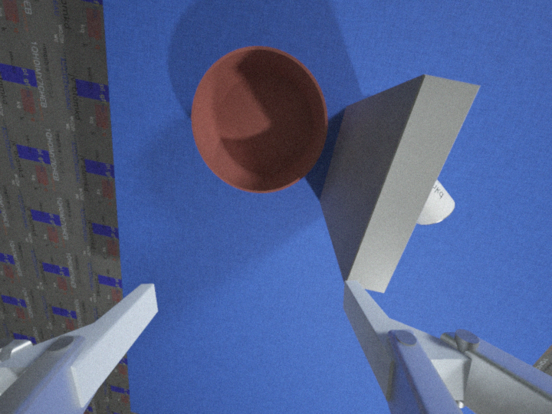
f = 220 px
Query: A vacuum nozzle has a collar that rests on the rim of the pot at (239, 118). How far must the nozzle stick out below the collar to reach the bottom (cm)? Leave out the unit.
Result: 6.2
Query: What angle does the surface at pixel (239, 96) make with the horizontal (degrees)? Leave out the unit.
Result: 0
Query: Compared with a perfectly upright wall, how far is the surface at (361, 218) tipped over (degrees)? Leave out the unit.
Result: 0
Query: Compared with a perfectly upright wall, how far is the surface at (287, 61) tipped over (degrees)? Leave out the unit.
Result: 6
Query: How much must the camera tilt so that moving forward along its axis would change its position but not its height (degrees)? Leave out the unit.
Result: 69
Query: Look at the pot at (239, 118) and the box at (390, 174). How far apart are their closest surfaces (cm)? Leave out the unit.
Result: 2.4
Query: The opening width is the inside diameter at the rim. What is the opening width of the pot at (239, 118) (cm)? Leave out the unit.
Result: 15.2
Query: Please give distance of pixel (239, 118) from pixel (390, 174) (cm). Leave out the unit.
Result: 24.0
